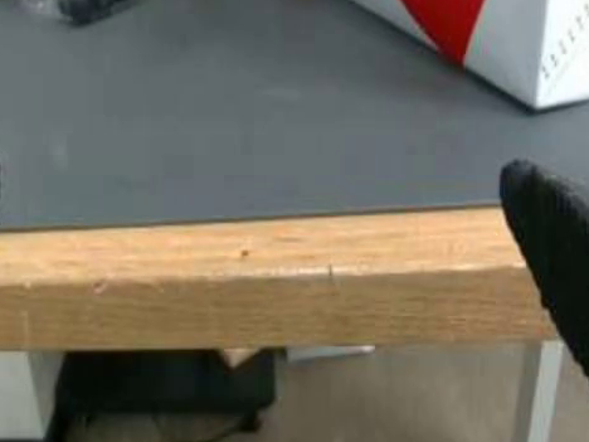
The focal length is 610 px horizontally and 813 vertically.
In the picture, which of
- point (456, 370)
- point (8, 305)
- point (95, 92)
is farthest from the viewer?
point (456, 370)

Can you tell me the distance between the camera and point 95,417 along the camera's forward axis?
1.220m

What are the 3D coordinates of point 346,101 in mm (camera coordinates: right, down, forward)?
(23, -41, 286)

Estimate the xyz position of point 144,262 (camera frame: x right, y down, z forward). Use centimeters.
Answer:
(-5.1, 1.1, 20.0)

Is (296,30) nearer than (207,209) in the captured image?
No

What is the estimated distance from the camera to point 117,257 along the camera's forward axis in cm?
20.2

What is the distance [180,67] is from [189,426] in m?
0.963

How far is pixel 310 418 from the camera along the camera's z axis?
1.226 meters

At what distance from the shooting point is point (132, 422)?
1.211 m

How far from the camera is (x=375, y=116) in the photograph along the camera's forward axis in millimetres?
274

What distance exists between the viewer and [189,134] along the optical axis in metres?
0.269

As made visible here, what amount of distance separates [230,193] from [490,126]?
109 mm

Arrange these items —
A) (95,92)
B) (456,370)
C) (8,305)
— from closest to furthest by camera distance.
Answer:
(8,305), (95,92), (456,370)

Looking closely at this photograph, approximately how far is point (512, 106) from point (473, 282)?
0.320 ft

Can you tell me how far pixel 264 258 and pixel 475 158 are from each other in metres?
0.092

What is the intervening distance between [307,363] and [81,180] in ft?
3.710

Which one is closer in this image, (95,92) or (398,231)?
(398,231)

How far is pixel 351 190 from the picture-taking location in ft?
0.750

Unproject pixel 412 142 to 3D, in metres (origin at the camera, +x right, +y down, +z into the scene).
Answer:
(0.046, -0.024, 0.255)

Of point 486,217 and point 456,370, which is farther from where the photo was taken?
point 456,370

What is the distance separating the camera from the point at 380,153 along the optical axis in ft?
0.815

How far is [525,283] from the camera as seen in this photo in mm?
199

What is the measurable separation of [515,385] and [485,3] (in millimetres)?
1115
